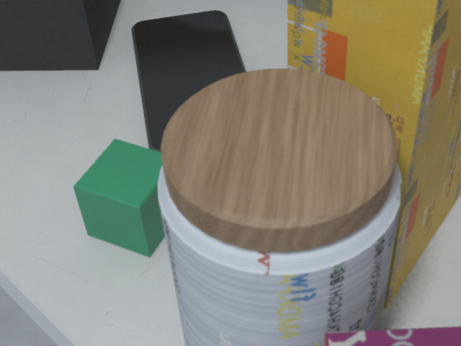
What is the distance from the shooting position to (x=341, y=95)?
0.251 metres

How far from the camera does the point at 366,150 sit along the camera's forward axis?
0.230m

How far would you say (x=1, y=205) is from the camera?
41.0cm

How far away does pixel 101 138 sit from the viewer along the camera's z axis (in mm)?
447

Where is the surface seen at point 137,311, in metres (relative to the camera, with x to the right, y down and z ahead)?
(-0.046, 0.068, 0.352)

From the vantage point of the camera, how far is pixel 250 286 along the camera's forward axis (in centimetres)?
22.8

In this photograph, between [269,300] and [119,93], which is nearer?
[269,300]

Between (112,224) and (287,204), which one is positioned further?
(112,224)

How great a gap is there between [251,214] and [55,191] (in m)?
0.229

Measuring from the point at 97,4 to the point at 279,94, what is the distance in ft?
0.917

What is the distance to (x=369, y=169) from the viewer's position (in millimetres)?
224

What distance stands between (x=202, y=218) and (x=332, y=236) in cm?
4.0

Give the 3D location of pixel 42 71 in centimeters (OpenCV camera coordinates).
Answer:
(-13.2, -7.2, 50.2)

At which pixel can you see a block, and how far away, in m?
(123, 197), 0.353 m

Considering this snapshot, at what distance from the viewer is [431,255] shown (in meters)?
0.367

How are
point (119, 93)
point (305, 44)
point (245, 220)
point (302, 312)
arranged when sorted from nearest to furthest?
point (245, 220)
point (302, 312)
point (305, 44)
point (119, 93)

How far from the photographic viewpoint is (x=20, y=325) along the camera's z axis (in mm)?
1210
